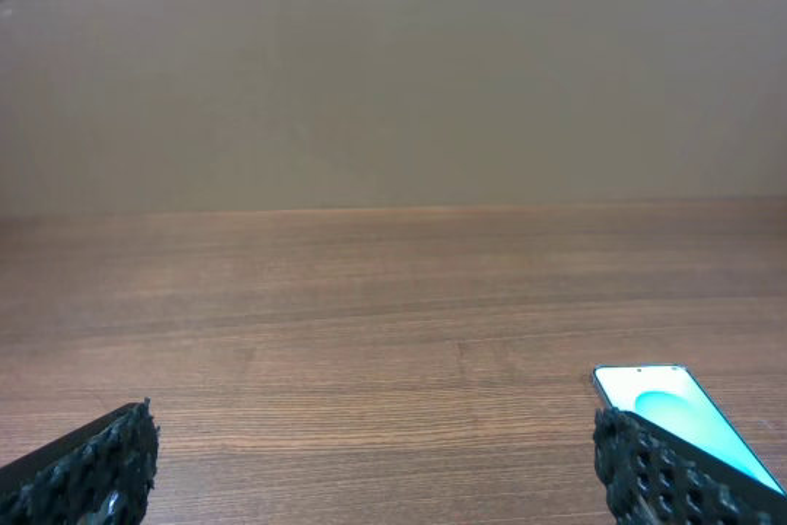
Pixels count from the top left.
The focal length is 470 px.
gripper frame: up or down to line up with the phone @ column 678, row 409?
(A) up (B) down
(B) down
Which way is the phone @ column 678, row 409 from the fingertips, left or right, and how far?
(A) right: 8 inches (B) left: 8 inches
(A) right: 8 inches
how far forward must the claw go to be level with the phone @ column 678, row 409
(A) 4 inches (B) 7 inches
(B) 7 inches
